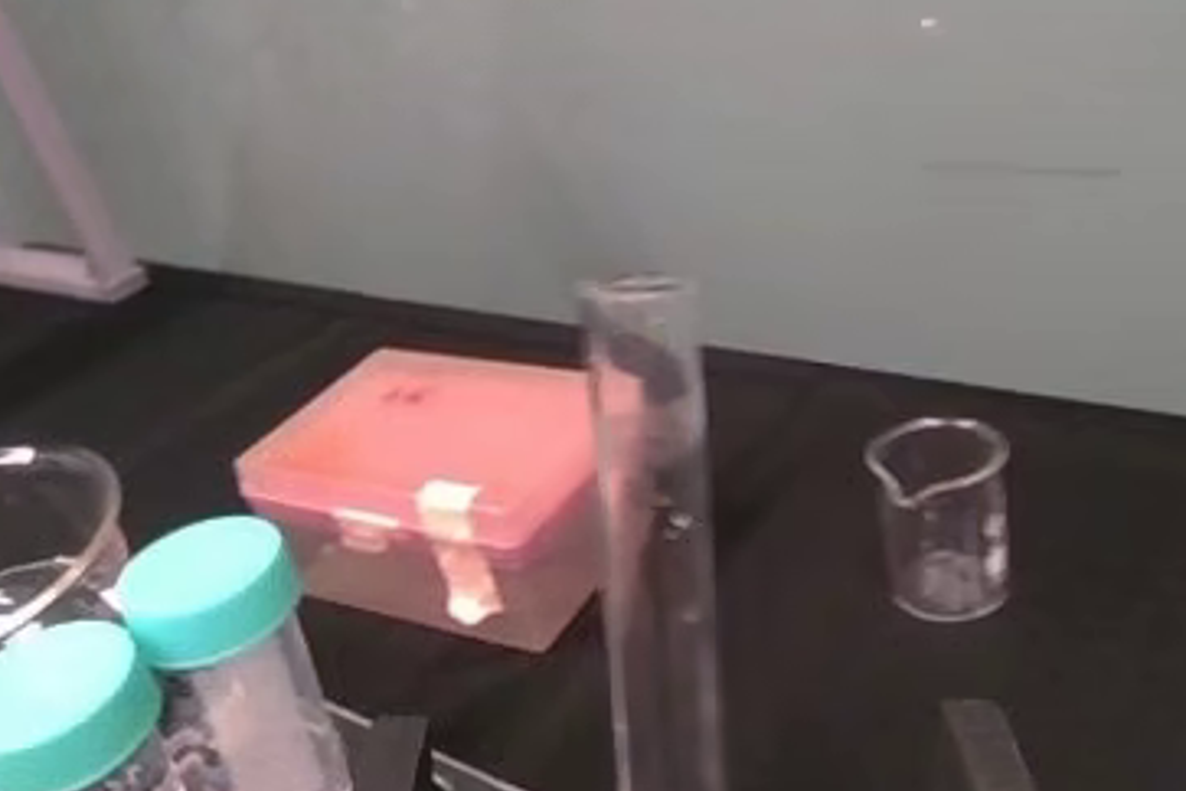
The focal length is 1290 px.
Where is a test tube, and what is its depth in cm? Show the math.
Location: (638, 325)
Opposite edges: (610, 648), (714, 640)
Size in the image = sqrt((714 - 610)**2 + (648 - 640)**2) = 104 px
Physical size ~ 1.7 cm
Distance from the camera = focal length * physical size / size in the image = 1290 * 1.7 / 104 = 21.1 cm
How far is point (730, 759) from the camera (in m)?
0.354
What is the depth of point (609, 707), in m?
0.380
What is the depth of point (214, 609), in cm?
24.6
